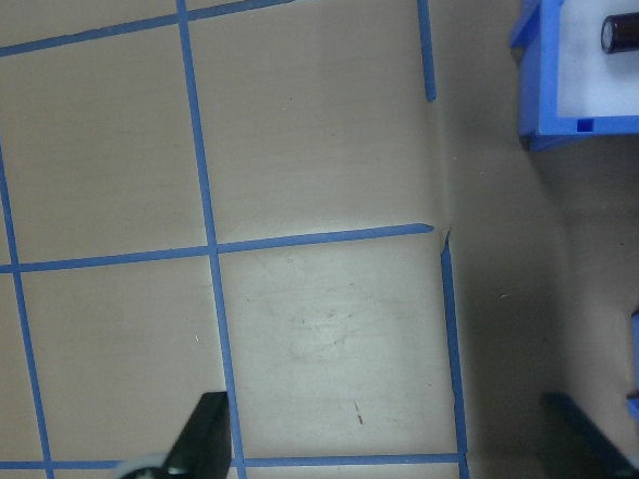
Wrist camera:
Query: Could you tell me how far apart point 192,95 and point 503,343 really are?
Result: 40.8 centimetres
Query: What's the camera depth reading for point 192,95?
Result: 53.4 centimetres
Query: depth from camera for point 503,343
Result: 49.4 centimetres
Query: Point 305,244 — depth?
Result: 52.5 centimetres
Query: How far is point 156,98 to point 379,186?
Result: 25.6 centimetres
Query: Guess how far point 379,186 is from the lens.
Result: 50.4 centimetres
